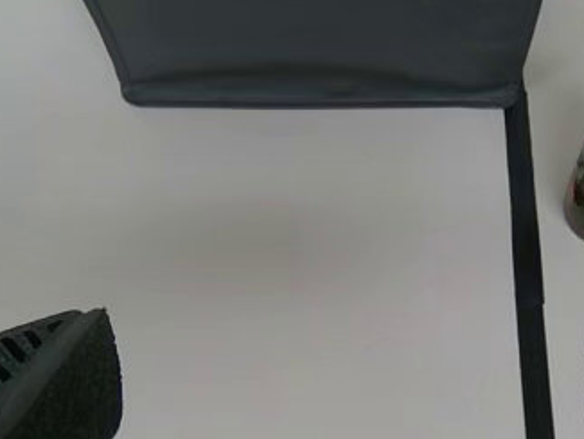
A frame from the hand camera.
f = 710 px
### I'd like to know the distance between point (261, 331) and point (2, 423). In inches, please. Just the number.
15

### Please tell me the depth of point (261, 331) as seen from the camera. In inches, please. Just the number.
18

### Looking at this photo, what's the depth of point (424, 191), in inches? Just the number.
20

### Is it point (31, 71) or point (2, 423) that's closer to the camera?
point (2, 423)

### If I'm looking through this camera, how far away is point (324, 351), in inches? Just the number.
18

